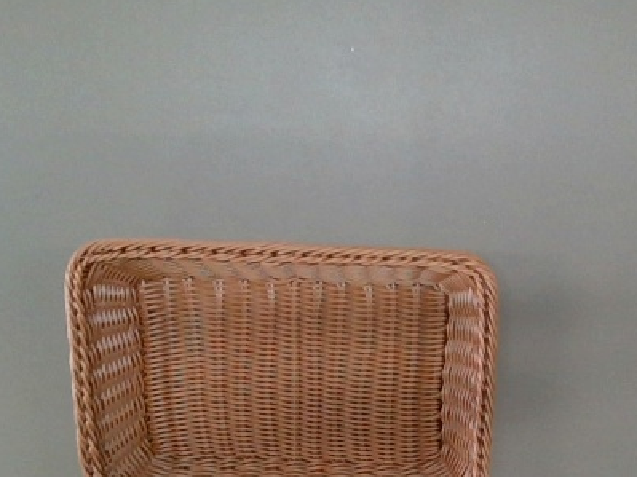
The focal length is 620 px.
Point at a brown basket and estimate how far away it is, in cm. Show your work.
Position in the image: (281, 254)
Endpoints: (72, 379), (493, 393)
Size in the image = √((493 − 72)² + (393 − 379)²) = 421 px
True size ≈ 34.2 cm
Depth = focal length × true size / size in the image = 620 × 34.2 / 421 = 50.4 cm
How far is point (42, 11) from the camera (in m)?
0.500
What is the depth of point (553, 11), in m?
0.507
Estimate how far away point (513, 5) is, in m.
0.505
